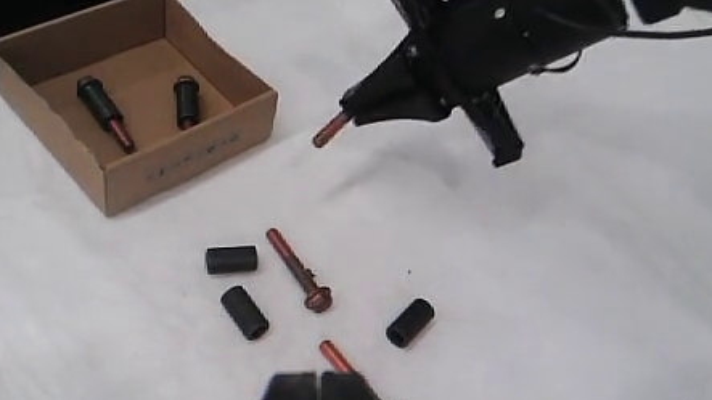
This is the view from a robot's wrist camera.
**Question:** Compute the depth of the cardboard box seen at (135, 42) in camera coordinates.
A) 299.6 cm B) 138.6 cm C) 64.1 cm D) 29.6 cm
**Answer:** C

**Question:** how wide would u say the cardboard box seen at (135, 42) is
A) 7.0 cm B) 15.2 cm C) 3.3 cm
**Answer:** B

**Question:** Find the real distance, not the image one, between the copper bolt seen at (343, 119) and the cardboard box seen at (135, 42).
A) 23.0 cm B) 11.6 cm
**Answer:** A

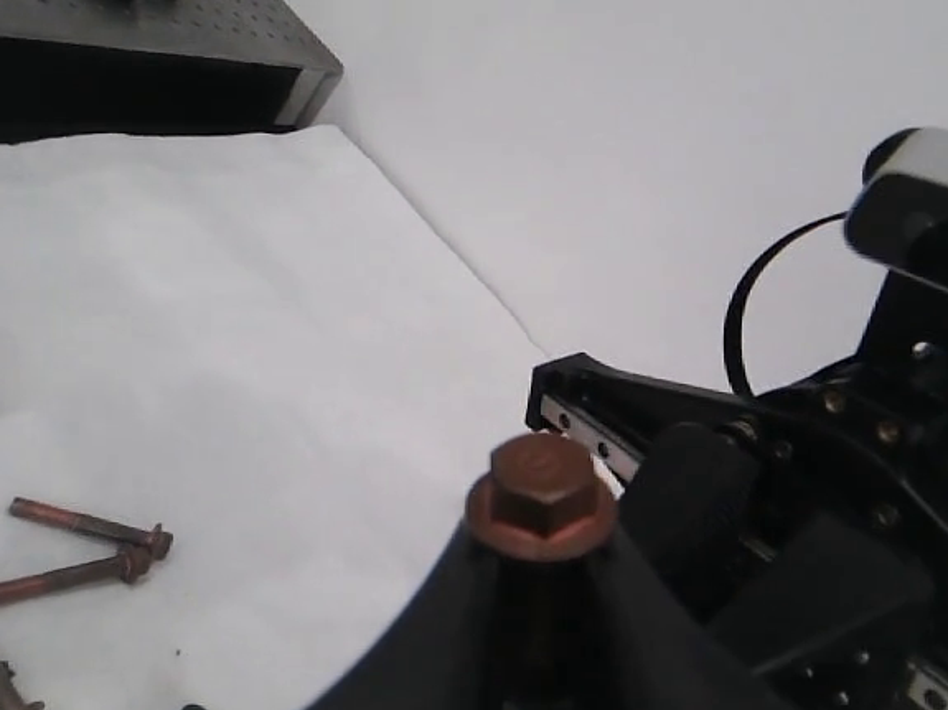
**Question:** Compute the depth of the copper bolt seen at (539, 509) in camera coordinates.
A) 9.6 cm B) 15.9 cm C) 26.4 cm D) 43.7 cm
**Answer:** A

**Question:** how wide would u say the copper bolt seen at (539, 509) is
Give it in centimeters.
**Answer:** 1.8 cm

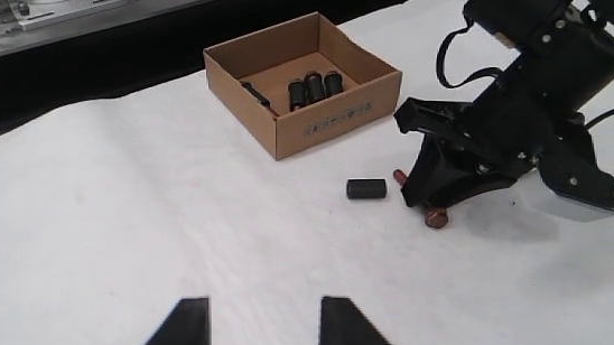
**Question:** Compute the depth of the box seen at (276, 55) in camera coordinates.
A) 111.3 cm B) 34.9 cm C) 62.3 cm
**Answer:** C

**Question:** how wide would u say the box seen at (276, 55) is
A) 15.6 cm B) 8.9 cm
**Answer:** A

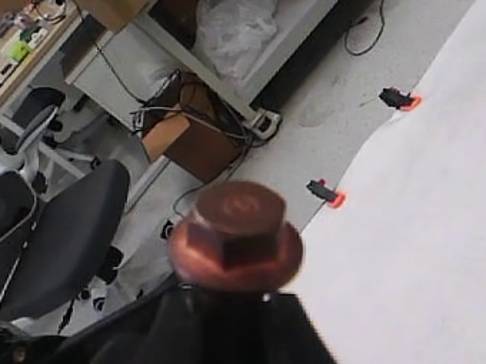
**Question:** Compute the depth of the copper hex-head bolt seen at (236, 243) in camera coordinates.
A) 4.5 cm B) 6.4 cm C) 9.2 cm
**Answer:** C

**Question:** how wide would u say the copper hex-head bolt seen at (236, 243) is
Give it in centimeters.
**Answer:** 1.8 cm

